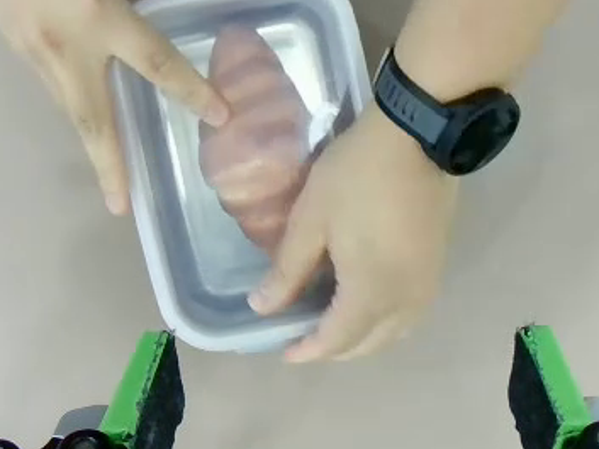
Depth check: which is nearer the camera, the spot at pixel (216, 285) or the spot at pixel (347, 38)? The spot at pixel (347, 38).
Based on this photo, what's the distance between the spot at pixel (231, 104) and the spot at pixel (347, 38)? Approximately 7.0 cm.
checking depth order, the spot at pixel (560, 412) or the spot at pixel (511, 107) nearer the camera? The spot at pixel (560, 412).
Depth-wise, which is further back, the spot at pixel (231, 104) or the spot at pixel (584, 133)? The spot at pixel (584, 133).
i need the depth for the spot at pixel (207, 417) Approximately 39.9 cm.
